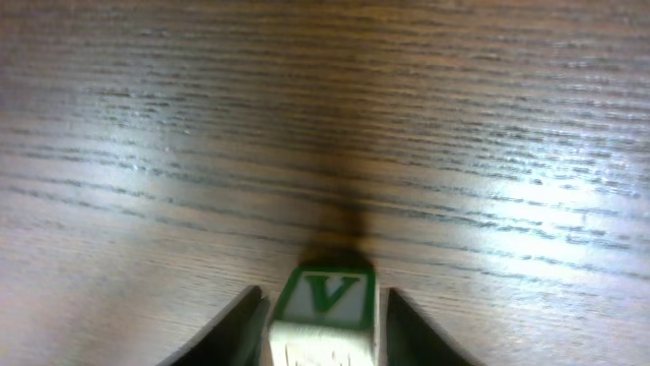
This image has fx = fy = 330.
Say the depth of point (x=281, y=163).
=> 0.094 m
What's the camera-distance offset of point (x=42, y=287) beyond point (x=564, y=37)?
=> 0.098 m
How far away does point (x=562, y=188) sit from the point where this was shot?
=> 0.083 m
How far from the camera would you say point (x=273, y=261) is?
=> 0.120 m
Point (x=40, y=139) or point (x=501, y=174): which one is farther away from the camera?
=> point (x=40, y=139)
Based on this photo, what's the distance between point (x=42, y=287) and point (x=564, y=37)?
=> 0.226 m
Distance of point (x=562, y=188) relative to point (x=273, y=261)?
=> 0.091 m
